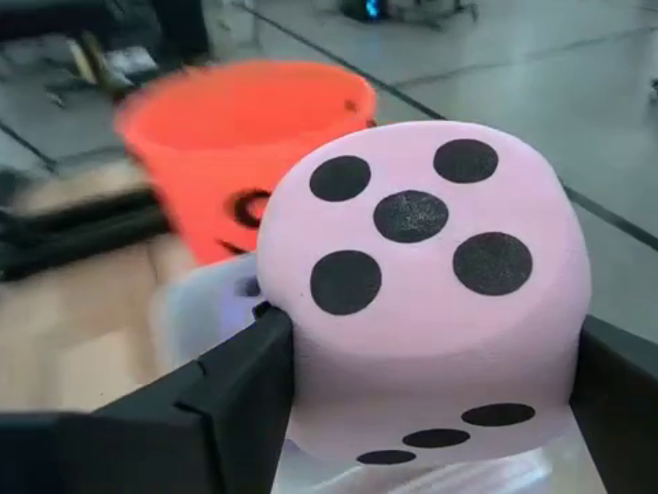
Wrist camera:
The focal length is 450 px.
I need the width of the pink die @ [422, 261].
roughly 2.6 in
